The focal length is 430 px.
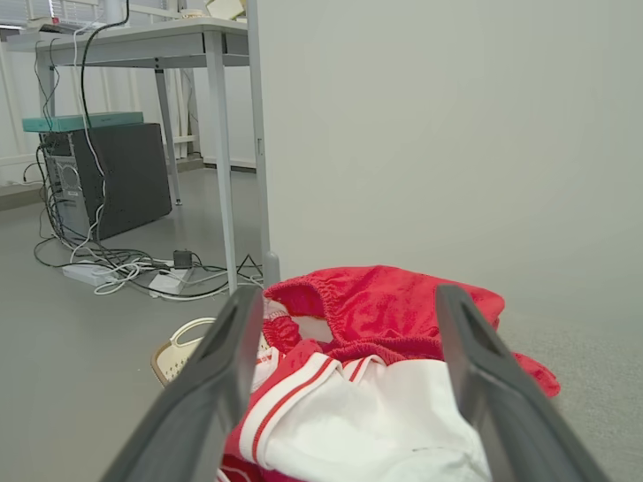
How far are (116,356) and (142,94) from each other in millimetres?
2174

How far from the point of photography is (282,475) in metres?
0.208

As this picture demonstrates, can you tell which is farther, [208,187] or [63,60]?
[208,187]

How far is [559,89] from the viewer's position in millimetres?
665

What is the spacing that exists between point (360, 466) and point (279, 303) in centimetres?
16.6

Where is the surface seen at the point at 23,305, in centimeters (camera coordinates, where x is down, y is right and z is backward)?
(19.6, -89.3, -135.6)

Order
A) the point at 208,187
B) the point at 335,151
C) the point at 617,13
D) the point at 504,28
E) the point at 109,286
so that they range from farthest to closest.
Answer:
1. the point at 208,187
2. the point at 109,286
3. the point at 335,151
4. the point at 504,28
5. the point at 617,13

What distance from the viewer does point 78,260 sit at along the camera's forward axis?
5.492 ft

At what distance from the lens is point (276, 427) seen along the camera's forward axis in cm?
20.8

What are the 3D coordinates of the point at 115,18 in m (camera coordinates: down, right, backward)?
(-0.642, -0.592, -1.327)

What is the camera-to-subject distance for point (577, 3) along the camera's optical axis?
0.623 m

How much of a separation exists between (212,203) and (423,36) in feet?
6.186

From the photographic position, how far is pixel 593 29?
2.041 ft

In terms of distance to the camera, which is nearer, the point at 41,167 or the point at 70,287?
the point at 70,287

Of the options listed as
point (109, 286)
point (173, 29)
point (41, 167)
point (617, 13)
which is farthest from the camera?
point (41, 167)

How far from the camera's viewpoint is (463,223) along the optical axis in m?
0.798

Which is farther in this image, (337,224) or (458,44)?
(337,224)

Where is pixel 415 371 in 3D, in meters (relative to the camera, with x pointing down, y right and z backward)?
(0.077, 0.055, -0.250)

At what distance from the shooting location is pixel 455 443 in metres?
0.209

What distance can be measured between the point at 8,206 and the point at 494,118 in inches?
99.80

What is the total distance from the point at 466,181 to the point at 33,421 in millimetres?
961

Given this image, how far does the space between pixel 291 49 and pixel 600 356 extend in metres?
0.754

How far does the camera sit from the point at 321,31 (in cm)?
82.8
